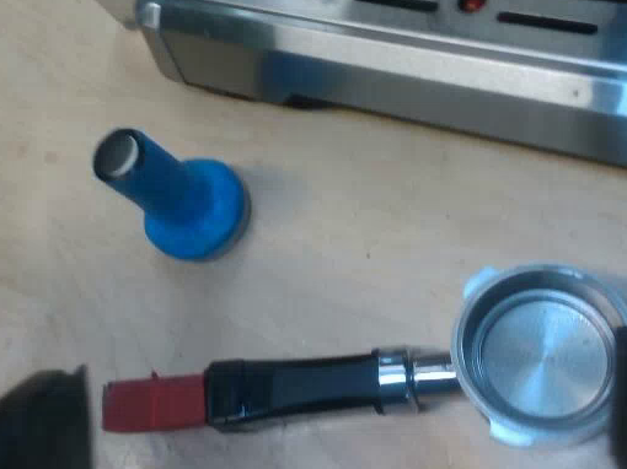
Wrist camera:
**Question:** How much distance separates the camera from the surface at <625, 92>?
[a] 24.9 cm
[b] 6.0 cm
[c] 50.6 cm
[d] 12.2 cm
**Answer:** a

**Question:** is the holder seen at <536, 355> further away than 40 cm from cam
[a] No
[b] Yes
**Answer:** a

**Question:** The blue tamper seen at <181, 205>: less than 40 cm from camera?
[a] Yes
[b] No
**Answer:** a

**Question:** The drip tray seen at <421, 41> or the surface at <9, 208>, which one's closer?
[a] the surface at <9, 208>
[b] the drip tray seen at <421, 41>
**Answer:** b

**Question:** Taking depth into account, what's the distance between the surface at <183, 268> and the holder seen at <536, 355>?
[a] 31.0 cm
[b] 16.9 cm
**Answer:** b

